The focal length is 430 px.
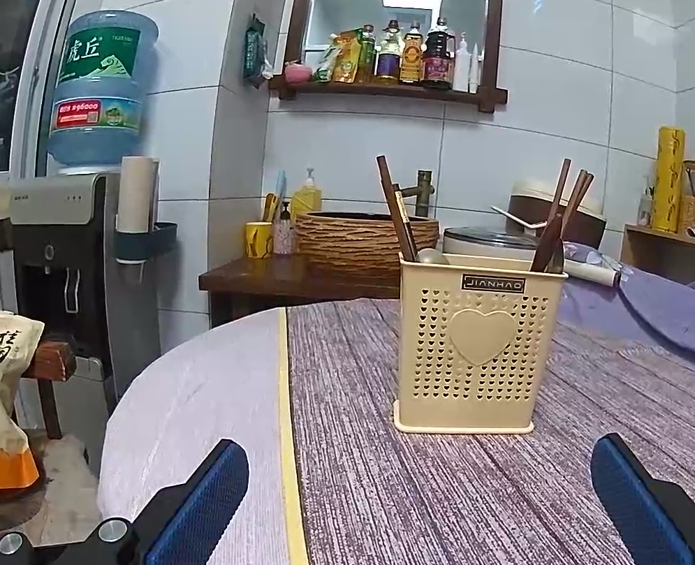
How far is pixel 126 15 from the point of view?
0.79 meters

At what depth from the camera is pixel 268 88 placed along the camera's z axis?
1.35 metres

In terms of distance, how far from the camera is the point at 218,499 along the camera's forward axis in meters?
0.09

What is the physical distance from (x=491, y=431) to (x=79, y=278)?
3.000 ft

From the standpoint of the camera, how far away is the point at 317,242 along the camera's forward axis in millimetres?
1052

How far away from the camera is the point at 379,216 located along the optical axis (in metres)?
1.33

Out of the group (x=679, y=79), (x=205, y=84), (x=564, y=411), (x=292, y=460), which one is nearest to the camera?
(x=292, y=460)

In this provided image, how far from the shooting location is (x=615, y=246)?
1322 mm

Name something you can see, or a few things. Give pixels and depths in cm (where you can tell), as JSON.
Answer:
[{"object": "yellow band", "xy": [291, 487]}, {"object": "round table", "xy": [457, 546], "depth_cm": 22.6}, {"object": "cream perforated utensil holder", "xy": [478, 343], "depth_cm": 34.6}, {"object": "water dispenser", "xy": [79, 239]}, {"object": "woven basket", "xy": [366, 239], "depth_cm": 99.9}]

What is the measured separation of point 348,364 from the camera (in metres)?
0.52

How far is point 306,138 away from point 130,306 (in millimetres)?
787

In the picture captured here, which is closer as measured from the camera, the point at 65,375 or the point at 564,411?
the point at 564,411

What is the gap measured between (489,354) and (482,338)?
17 mm

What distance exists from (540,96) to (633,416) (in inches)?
48.75

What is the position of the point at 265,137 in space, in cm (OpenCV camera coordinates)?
(-29.5, -49.6, 140.6)

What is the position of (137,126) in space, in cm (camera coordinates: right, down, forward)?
(-56.0, -40.8, 97.2)

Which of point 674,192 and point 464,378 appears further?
point 674,192

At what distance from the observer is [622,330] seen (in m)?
0.80
